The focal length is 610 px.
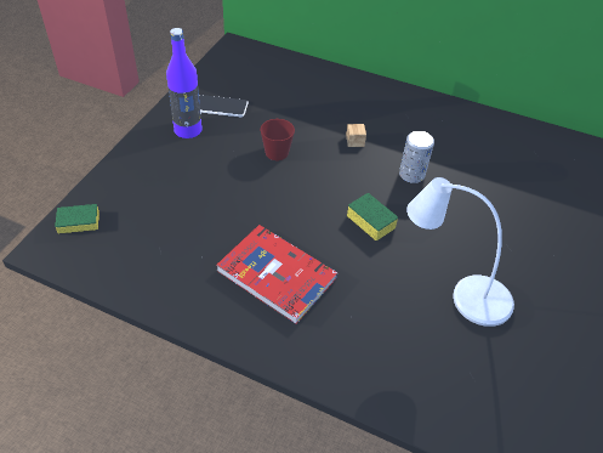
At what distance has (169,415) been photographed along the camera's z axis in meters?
2.095

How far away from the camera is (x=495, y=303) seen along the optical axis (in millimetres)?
1317

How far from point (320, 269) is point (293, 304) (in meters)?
0.112

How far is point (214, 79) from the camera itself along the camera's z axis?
181.9 centimetres

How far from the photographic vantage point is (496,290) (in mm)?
1338

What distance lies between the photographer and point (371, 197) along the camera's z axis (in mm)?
1472

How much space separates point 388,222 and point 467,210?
0.227 meters

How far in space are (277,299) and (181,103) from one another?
1.952ft

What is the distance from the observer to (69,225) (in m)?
1.388

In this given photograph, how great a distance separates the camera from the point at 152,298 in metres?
1.302

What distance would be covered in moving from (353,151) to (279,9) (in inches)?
21.50

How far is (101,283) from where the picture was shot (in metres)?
1.319

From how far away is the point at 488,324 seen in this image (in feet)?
4.232

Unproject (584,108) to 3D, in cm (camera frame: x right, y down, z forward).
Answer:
(76.1, -31.8, 168.1)

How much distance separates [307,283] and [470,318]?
346 millimetres

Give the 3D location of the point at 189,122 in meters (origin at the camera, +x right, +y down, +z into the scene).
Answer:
(-0.296, -0.276, 1.603)

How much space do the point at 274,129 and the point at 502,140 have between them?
0.626 meters

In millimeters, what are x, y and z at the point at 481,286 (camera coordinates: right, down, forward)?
(387, 128, 1345)
